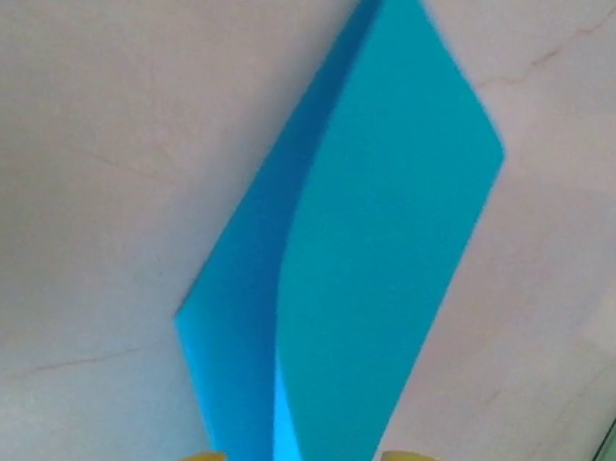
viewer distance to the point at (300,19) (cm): 13.9
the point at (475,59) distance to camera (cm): 18.8
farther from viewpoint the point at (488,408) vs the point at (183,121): point at (488,408)
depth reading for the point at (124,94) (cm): 11.7
